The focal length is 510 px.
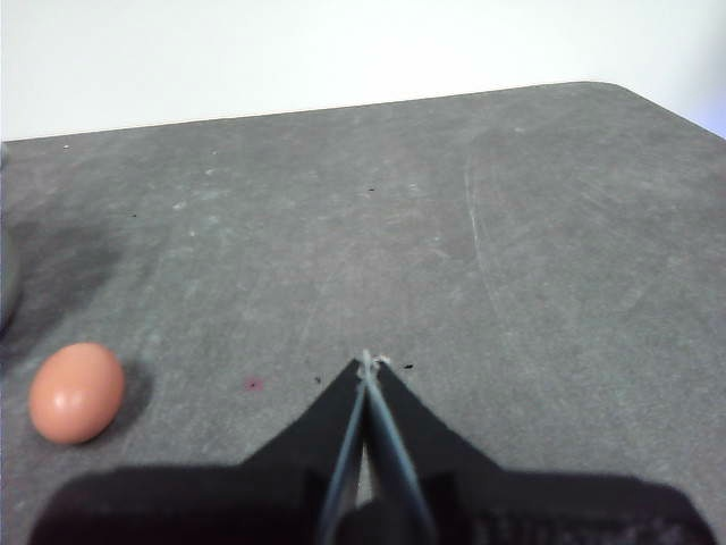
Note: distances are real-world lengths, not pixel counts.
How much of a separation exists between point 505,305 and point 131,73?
58.9cm

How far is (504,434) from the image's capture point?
250 mm

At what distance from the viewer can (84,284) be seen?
0.387 metres

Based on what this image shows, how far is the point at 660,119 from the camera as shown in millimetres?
593

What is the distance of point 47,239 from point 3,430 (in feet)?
0.752

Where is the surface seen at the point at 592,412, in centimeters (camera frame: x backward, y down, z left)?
(-25.8, 7.1, -11.1)

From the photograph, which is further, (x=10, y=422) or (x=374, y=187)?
(x=374, y=187)

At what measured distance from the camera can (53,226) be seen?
47.2 centimetres

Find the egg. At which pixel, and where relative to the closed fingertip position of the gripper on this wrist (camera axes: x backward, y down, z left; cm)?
(77, 391), offset (-11.8, 3.3, 14.4)

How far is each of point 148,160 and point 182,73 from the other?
0.495ft

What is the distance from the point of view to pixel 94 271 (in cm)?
40.1

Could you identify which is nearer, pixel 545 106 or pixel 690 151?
pixel 690 151

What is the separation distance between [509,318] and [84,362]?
0.242 meters

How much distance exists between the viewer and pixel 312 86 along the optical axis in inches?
27.41

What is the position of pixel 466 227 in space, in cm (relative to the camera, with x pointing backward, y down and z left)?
(-41.8, -3.5, -7.7)

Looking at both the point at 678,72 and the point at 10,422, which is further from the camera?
the point at 678,72

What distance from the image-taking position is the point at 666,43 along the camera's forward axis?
71.0cm

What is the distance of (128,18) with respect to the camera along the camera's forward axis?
63.0 cm
